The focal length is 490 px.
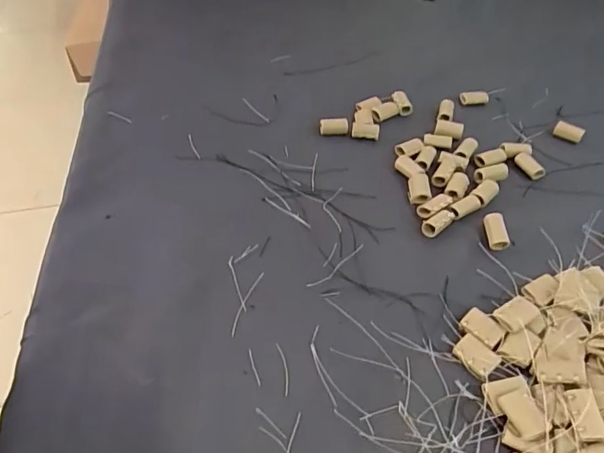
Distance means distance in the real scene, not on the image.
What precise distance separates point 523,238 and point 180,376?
212mm

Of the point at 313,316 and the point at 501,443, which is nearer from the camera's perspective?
the point at 501,443

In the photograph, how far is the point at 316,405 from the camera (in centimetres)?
21.5

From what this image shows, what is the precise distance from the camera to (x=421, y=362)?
23.4 cm

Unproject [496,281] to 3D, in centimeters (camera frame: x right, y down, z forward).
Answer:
(10.8, 3.1, 27.1)

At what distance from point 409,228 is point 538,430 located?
13.3 centimetres

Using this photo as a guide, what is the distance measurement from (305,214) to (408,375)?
11.9 cm

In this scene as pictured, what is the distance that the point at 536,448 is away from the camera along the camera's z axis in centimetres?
20.3

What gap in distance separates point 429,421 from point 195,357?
110 mm

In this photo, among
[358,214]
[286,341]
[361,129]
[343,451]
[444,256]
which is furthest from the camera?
[361,129]

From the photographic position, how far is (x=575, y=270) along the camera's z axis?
27.4 cm

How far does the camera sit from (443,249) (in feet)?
0.930

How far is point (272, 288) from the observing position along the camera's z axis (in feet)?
0.856

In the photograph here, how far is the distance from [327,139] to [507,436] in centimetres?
23.2

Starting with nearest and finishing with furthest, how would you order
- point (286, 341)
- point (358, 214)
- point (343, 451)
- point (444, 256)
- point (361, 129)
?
point (343, 451) → point (286, 341) → point (444, 256) → point (358, 214) → point (361, 129)

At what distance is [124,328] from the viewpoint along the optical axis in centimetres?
23.9

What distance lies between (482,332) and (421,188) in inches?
4.23

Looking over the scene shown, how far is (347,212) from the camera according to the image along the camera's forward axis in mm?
310

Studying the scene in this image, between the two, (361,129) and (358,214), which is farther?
(361,129)

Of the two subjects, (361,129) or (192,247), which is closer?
(192,247)

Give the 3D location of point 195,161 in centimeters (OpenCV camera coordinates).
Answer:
(-7.5, -4.6, 34.5)

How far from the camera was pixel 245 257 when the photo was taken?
273 mm

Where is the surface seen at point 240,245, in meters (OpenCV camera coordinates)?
(-0.035, 0.011, 0.279)
